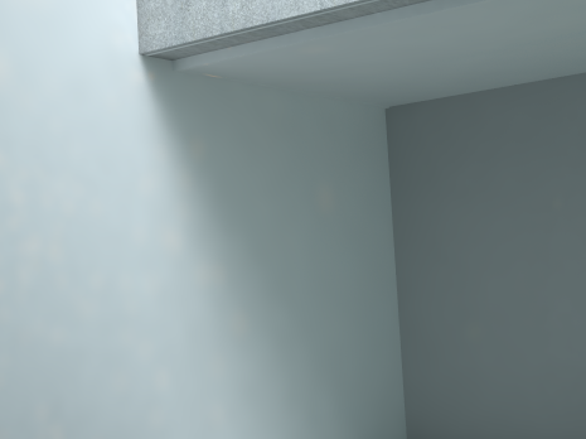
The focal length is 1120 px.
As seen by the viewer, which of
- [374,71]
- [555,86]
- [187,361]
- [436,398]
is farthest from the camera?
[436,398]

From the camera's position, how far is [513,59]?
549cm

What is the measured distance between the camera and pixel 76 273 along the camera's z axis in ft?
15.7

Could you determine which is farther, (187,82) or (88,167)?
(187,82)

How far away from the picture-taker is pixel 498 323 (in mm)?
6226

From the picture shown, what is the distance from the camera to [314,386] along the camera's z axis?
5.96 m

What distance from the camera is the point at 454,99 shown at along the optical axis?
643 cm

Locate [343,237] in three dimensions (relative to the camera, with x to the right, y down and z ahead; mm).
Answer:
(285, 102, 6282)

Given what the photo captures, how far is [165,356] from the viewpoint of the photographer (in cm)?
513

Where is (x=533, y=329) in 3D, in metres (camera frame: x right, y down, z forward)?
(1.33, 0.61, 6.09)

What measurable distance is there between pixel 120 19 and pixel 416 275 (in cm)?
244

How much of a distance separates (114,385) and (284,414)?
45.6 inches

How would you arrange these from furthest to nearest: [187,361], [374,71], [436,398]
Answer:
1. [436,398]
2. [374,71]
3. [187,361]

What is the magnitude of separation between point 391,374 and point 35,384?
2543 millimetres

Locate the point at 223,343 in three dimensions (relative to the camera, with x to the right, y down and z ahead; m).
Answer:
(-0.33, 0.60, 5.44)

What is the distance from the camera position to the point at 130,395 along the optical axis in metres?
4.95

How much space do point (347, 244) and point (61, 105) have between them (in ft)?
6.80

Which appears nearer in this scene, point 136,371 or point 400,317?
point 136,371

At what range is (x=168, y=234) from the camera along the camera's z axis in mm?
5214

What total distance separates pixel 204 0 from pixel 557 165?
223 centimetres

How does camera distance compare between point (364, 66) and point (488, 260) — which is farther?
point (488, 260)

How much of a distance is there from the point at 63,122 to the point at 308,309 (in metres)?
1.81

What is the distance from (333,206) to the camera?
6233mm
